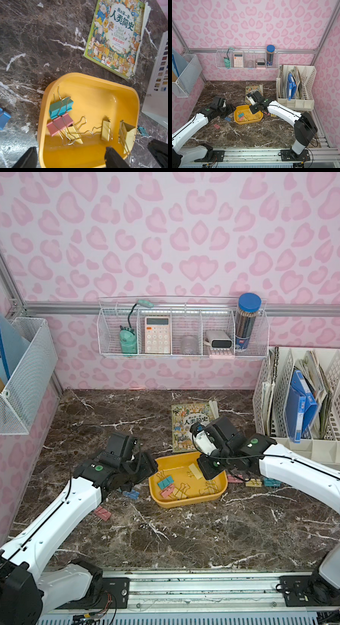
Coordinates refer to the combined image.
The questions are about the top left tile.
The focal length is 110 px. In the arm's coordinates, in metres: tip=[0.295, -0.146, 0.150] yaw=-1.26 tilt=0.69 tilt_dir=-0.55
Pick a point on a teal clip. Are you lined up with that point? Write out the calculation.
Teal clip: pixel (60, 106)
Going straight down, the gripper lands at: (44, 127)
Gap right in the picture ≈ 0.047 m
Gap up in the picture ≈ 0.019 m
Picture right, in the arm's axes = (cos(yaw), sin(yaw)) = (cos(-1.26), sin(-1.26)) = (0.306, -0.952)
Picture up, in the arm's axes = (-sin(yaw), cos(yaw)) = (0.952, 0.306)
Move = gap right × picture right + gap up × picture up = 0.047 × (0.306, -0.952) + 0.019 × (0.952, 0.306) = (0.032, -0.039) m
Goal = tip + move = (0.295, -0.146) + (0.032, -0.039) = (0.327, -0.185) m
Distance to move = √(0.032² + (-0.039)²) = 0.050 m
Lined up (within 0.02 m)? 0.050 ≥ 0.02, so no
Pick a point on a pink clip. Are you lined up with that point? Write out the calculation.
Pink clip: pixel (59, 123)
Going straight down, the gripper lands at: (44, 127)
Gap right in the picture ≈ 0.047 m
Gap up in the picture ≈ -0.015 m, ignoring height (the point only appears above the landing spot because of the viewpoint)
Picture right, in the arm's axes = (cos(yaw), sin(yaw)) = (cos(-1.26), sin(-1.26)) = (0.306, -0.952)
Picture up, in the arm's axes = (-sin(yaw), cos(yaw)) = (0.952, 0.306)
Move = gap right × picture right + gap up × picture up = 0.047 × (0.306, -0.952) + (-0.015) × (0.952, 0.306) = (0.000, -0.049) m
Goal = tip + move = (0.295, -0.146) + (0.000, -0.049) = (0.295, -0.195) m
Distance to move = √(0.000² + (-0.049)²) = 0.049 m
Lined up (within 0.02 m)? 0.049 ≥ 0.02, so no
